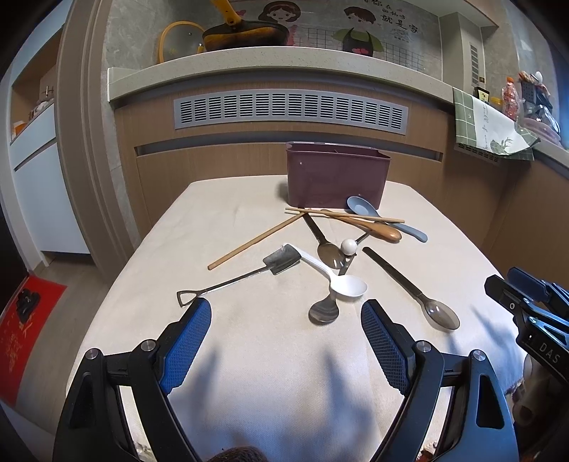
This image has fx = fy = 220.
In this picture, how far from the camera is the grey vent located at (292, 110) (cm)?
44.7 cm
Estimate the camera's range to the spot at (373, 376). Answer in cm.
14.5 cm
Compare the wooden spoon located at (376, 229) with the beige cloth table located at (248, 355): which one is closer to the camera?
the beige cloth table
distance camera the maroon utensil box located at (336, 177)
Answer in cm.
36.0 cm
How far does the camera sit from the shovel-shaped metal spoon located at (242, 275) (cm)?
25.0 cm
